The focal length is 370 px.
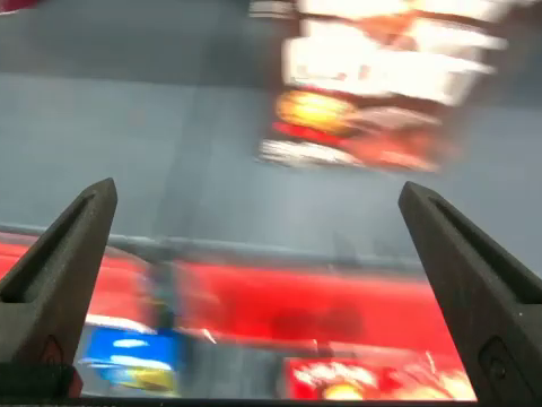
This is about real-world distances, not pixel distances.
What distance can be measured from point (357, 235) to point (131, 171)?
0.12 m

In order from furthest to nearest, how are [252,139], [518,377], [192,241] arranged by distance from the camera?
1. [252,139]
2. [192,241]
3. [518,377]

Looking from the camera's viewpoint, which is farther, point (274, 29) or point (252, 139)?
point (274, 29)

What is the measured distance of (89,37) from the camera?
270mm

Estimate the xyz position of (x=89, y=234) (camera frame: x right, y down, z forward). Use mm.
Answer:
(-49, 8, 94)

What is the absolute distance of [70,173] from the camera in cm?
19.3

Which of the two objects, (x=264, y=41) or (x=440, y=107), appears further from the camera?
(x=264, y=41)

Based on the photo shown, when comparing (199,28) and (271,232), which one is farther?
(199,28)

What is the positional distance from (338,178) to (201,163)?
0.08 meters

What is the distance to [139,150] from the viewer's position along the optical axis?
207 mm

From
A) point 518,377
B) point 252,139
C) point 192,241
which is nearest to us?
point 518,377

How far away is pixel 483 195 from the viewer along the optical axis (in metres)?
0.20

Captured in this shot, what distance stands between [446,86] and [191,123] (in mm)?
137

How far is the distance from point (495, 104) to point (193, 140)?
19.6 centimetres

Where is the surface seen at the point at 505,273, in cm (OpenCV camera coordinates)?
(5.3, 1.6, 8.9)

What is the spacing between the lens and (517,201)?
0.20 metres

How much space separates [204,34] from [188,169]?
140 mm

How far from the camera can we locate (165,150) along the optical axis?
20.8cm

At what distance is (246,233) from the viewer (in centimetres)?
17.9

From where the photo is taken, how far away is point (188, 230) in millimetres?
178

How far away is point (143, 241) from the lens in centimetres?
17.3

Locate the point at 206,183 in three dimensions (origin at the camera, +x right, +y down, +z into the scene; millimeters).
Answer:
(-35, -11, 196)

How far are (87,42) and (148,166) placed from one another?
0.14 m
